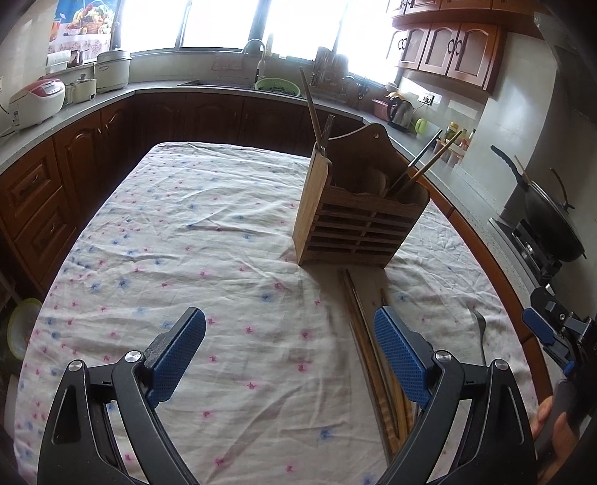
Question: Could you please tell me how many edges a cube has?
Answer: Twelve edges

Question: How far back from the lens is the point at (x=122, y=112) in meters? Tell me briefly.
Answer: About 0.866 metres from the camera.

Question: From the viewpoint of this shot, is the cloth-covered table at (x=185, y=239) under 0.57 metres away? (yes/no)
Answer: yes

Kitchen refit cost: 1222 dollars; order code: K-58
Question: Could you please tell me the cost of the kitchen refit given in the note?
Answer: The kitchen refit cost is 1222 dollars.

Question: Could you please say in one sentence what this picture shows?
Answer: A gripper with blue pads reaches over a cloth-covered table in a kitchen, where a wooden utensil holder stands near some chopsticks and a metal utensil.

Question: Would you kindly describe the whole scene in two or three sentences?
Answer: A table covered with a white cloth dotted with small pink and blue marks fills the middle of a kitchen, with a slatted wooden holder, chopsticks and a metal utensil on it. Dark wooden cabinets and a pale countertop curve around the table beneath bright windows, and a dark pan sits on the stove at the right. Black gripper arms with blue pads show at the bottom, and part of a hand is visible at the right edge.

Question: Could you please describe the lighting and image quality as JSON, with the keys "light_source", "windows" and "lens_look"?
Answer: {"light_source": "daylight from the windows", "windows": "very bright and washed out", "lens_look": "wide-angle with curved edges"}

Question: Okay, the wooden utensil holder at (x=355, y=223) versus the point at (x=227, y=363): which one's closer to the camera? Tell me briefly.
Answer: Closer: the point at (x=227, y=363)

